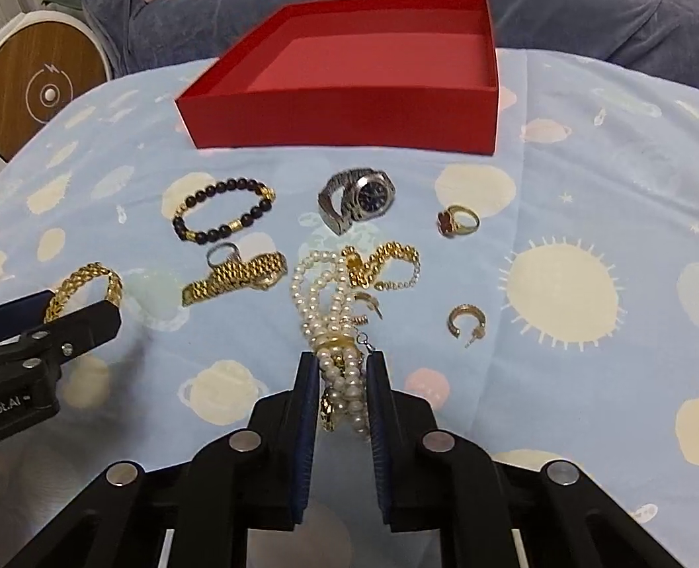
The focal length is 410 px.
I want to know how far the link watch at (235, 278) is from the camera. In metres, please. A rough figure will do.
about 0.22 m
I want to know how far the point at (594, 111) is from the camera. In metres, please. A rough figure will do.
about 0.26 m
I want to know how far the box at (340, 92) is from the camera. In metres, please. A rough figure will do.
about 0.25 m
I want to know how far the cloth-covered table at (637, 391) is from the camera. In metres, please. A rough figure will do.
about 0.15 m
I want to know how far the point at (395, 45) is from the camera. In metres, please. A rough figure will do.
about 0.38 m
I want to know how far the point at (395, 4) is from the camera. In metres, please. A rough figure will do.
about 0.38 m
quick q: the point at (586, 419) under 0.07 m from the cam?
no
